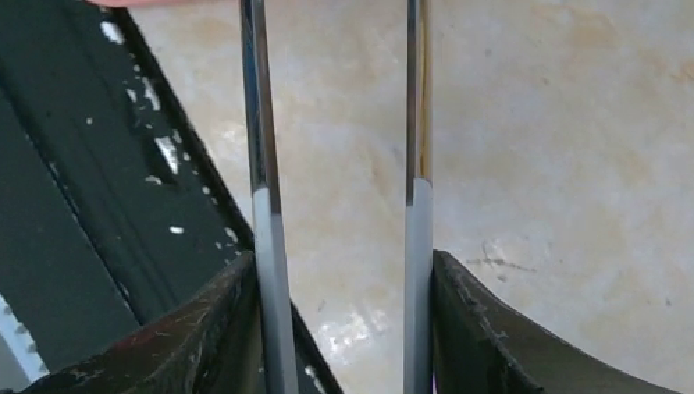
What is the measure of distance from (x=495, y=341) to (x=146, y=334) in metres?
0.05

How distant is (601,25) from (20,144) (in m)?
0.27

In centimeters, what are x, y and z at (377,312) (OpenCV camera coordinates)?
(1.5, 5.5, 28.8)

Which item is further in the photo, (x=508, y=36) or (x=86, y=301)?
(x=86, y=301)

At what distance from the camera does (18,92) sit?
279mm

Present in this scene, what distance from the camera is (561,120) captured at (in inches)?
10.46

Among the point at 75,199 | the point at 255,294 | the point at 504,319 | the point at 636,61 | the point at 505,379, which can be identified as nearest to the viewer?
the point at 505,379

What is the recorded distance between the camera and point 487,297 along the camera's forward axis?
0.364 feet

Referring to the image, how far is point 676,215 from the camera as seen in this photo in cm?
26.9

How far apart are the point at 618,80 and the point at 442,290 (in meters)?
0.19

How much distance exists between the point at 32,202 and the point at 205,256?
84 millimetres

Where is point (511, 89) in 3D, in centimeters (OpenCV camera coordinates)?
(7.3, -4.8, 26.5)

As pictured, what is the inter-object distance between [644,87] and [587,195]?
0.177 feet

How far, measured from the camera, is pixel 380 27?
265 millimetres

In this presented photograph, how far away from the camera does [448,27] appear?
0.26 meters

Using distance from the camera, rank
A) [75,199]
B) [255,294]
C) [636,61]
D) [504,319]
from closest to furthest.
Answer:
1. [504,319]
2. [255,294]
3. [636,61]
4. [75,199]

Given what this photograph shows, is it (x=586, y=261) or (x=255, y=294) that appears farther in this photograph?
(x=586, y=261)

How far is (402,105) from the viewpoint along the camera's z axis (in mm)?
268

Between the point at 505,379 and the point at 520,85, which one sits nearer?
the point at 505,379

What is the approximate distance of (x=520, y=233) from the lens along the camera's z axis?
276 millimetres

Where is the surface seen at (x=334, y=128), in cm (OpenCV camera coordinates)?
(-0.5, -3.1, 27.5)

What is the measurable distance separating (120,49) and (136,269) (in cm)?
10.3

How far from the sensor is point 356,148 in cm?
27.5
